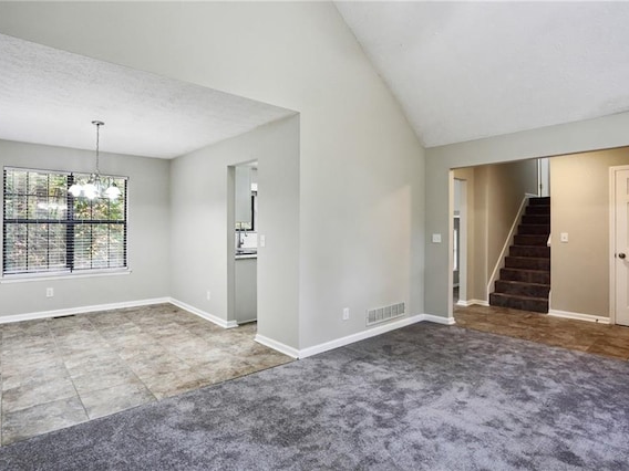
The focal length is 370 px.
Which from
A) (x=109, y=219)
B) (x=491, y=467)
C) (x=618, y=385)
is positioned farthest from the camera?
(x=109, y=219)

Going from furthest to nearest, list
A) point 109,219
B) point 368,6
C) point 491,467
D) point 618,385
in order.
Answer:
point 109,219
point 368,6
point 618,385
point 491,467

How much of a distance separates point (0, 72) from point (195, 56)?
145 centimetres

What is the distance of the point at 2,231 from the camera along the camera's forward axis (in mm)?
4857

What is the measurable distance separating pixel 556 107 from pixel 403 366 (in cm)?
311

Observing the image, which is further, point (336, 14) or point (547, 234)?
point (547, 234)

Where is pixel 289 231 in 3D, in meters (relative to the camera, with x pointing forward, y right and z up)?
(3.81, -0.26, 0.04)

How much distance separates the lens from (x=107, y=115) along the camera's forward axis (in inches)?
149

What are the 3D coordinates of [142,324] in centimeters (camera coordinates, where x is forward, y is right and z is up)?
(491, -231, -119)

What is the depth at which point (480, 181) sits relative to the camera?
637cm

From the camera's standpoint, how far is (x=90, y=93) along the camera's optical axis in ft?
10.4

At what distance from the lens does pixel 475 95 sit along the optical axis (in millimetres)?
4243

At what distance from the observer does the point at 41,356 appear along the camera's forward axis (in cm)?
367

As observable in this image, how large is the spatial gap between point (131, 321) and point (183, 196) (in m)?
2.04

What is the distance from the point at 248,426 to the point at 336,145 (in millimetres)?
2818

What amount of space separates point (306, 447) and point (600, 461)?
166 cm

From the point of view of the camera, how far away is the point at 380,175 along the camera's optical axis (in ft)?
15.1

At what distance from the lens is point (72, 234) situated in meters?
5.47

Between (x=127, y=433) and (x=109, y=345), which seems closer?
(x=127, y=433)

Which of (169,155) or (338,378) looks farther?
(169,155)

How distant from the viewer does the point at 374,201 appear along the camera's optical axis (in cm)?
452

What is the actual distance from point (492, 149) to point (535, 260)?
2.83m

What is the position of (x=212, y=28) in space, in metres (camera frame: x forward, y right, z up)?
(3.03, -0.85, 1.71)
